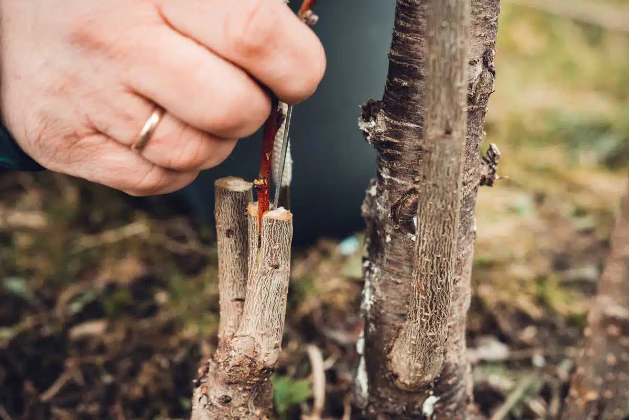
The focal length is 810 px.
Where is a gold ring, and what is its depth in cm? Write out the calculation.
Position in the image: (148, 128)
Opposite edges: (135, 150), (161, 107)
Size in the image = sqrt((161 - 135)^2 + (150 - 107)^2) = 50 px
Real size: about 1.9 cm
Distance from the camera = focal length * real size / size in the image = 810 * 1.9 / 50 = 30.8 cm
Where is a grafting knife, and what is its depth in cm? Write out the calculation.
Position in the image: (283, 155)
Opposite edges: (274, 207), (290, 105)
Size in the image = sqrt((290 - 274)^2 + (207 - 105)^2) = 103 px
Real size: about 4.3 cm
Distance from the camera = focal length * real size / size in the image = 810 * 4.3 / 103 = 33.8 cm
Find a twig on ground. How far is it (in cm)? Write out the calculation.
Position in the image: (111, 236)
Opposite edges: (74, 247), (148, 225)
Size in the image = sqrt((148 - 74)^2 + (247 - 225)^2) = 77 px
Real size: about 6.0 cm
Distance from the camera = focal length * real size / size in the image = 810 * 6.0 / 77 = 63.1 cm
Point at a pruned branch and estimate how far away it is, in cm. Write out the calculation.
Position in the image: (264, 294)
Opposite edges: (251, 379), (277, 209)
Size in the image = sqrt((277 - 251)^2 + (379 - 209)^2) = 172 px
Real size: about 7.3 cm
Distance from the camera = focal length * real size / size in the image = 810 * 7.3 / 172 = 34.4 cm
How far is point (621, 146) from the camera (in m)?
0.778
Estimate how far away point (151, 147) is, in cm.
31.1
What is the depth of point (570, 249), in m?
0.628
